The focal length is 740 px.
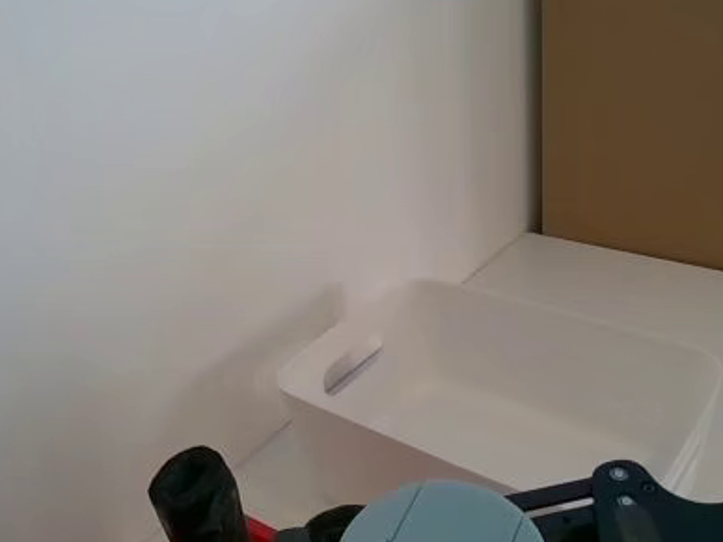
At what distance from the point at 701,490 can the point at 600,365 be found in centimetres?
12.7

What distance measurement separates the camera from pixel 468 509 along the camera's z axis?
0.174 m

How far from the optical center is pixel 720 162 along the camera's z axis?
80.3cm

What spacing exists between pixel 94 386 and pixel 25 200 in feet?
0.462

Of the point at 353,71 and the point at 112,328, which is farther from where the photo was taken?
the point at 353,71

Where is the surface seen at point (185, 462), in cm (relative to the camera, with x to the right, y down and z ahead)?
(-9.9, 10.9, 42.4)

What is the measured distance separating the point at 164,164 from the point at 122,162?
1.38 inches

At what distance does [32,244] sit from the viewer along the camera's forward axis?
0.480 m

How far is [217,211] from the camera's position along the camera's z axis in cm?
58.9

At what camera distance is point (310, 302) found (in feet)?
2.279

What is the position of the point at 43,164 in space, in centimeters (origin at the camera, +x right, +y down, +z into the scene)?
(-19.5, -6.5, 47.6)

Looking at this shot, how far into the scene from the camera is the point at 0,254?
46.6 cm

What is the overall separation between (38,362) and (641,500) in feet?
1.352

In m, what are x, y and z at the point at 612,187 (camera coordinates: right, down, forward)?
(0.313, -0.105, 0.896)

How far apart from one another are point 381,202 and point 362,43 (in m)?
0.155

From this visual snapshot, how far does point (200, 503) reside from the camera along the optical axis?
400 millimetres

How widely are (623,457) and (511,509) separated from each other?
467 mm

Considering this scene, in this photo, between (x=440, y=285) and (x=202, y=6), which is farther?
(x=440, y=285)

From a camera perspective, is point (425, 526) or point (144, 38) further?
point (144, 38)

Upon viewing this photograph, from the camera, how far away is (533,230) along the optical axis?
1.013 metres

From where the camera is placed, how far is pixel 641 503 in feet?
0.679

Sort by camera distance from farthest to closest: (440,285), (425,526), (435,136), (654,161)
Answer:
(654,161) > (435,136) > (440,285) > (425,526)

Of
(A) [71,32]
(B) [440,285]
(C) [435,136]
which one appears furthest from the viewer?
(C) [435,136]
